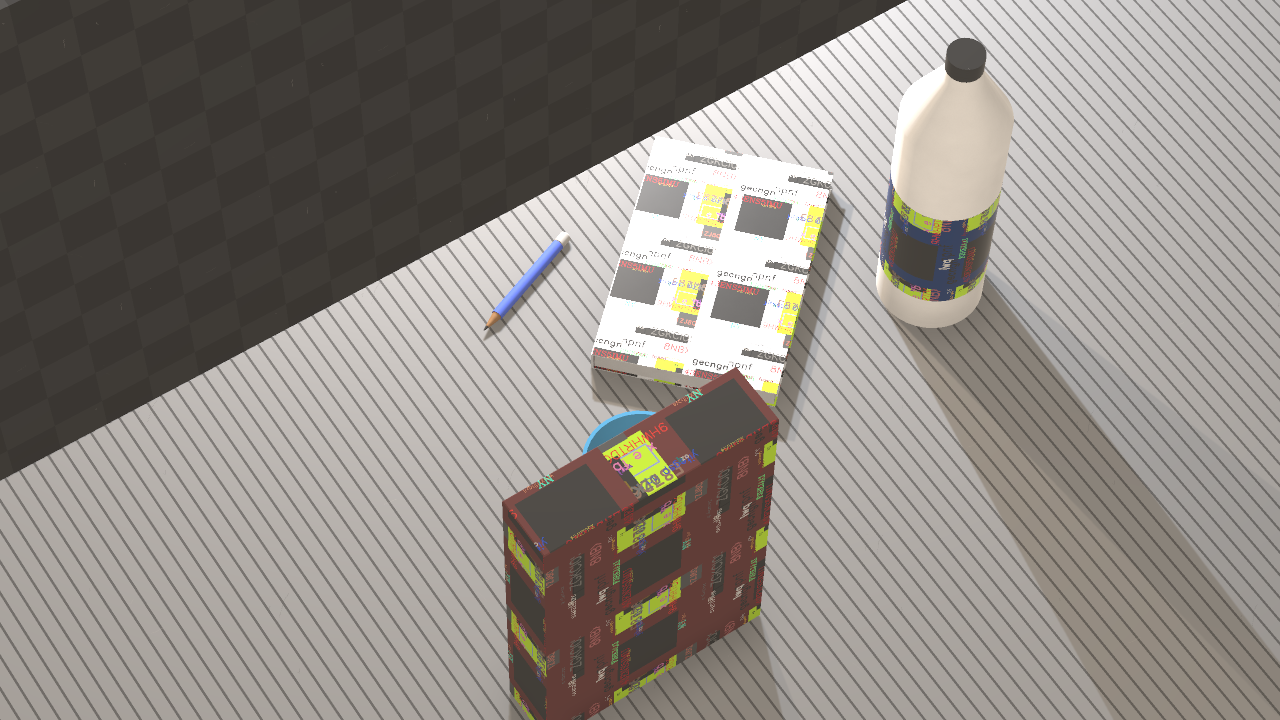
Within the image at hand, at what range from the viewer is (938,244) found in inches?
102.49

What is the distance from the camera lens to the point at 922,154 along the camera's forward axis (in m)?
2.516

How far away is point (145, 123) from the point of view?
290.4 cm

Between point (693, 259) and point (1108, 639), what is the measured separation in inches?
18.23

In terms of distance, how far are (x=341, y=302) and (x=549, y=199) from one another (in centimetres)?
19.8

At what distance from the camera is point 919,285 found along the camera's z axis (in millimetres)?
2657

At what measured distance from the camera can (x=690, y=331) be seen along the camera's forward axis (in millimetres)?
2677

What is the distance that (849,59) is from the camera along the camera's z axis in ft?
9.352

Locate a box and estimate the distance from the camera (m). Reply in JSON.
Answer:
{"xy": [639, 551], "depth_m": 2.340}

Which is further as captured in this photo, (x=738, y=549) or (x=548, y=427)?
(x=548, y=427)

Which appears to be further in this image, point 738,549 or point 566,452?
point 566,452

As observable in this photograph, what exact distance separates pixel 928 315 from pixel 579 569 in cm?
51.0

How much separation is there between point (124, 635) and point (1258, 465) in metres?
0.904

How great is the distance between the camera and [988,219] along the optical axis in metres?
2.600

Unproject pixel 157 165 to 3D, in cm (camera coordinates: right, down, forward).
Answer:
(-43.1, -17.4, 296.2)

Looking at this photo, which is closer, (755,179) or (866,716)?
(866,716)

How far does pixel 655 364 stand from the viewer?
8.725 ft

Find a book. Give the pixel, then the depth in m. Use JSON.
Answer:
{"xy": [712, 268], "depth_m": 2.709}

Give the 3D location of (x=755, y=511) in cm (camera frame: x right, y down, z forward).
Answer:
(8.4, 11.0, 240.9)
